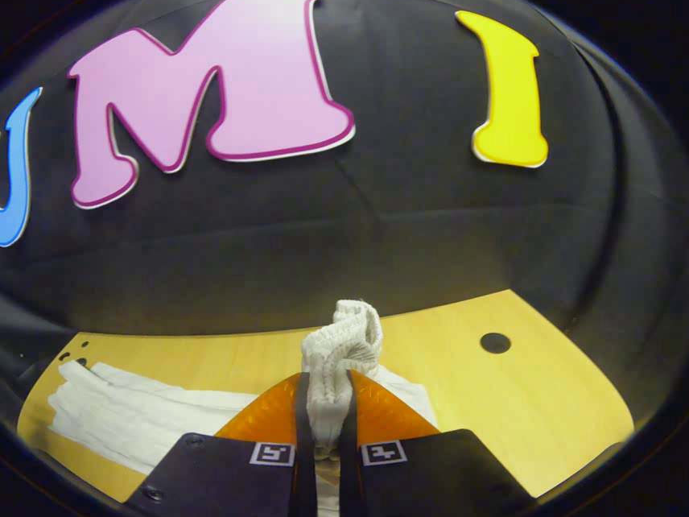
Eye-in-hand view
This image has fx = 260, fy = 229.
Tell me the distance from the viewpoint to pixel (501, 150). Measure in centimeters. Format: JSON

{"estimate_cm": 34.7}

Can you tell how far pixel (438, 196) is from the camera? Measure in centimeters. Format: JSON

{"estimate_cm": 38.7}

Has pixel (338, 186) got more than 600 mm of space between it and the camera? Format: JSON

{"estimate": false}

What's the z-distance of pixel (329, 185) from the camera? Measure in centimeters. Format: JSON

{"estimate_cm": 34.3}

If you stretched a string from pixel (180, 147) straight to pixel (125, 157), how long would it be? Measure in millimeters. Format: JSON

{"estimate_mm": 99}

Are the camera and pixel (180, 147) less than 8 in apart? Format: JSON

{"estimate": false}

